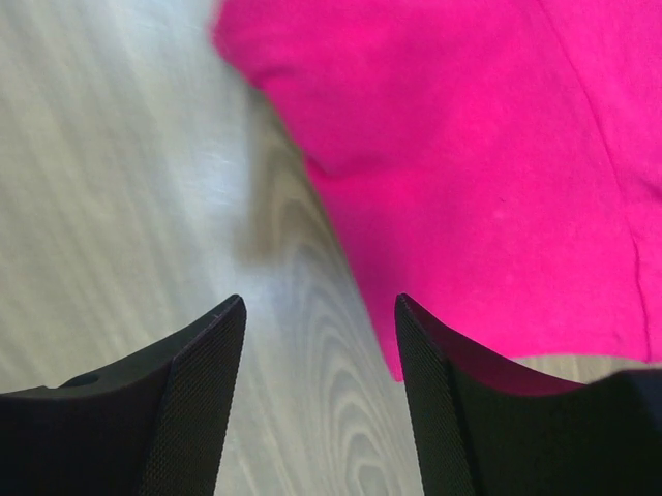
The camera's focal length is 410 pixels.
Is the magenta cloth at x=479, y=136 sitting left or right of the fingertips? Right
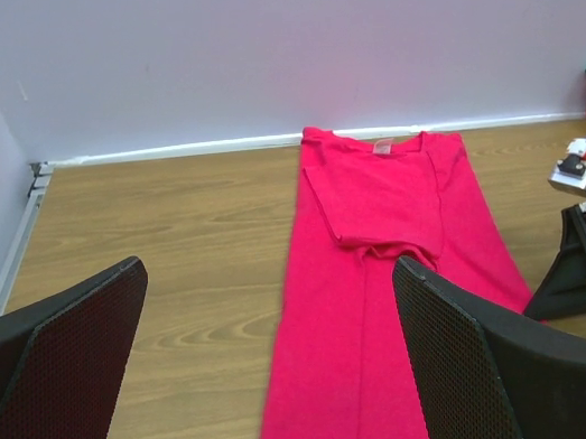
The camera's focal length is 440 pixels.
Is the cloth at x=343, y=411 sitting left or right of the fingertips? Right
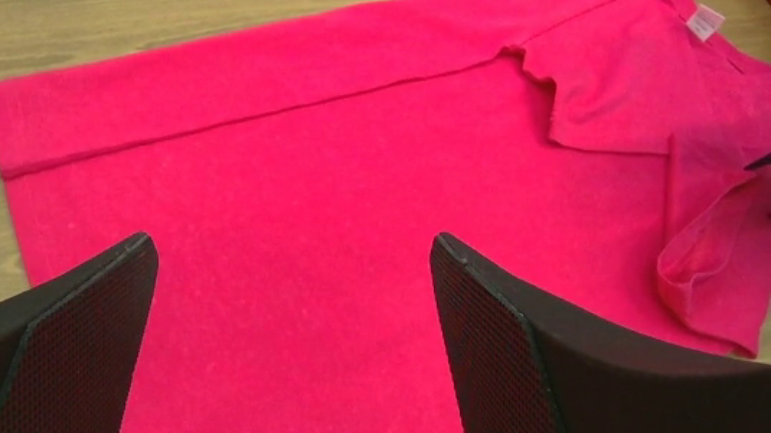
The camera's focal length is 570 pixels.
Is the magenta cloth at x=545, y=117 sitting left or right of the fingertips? Right
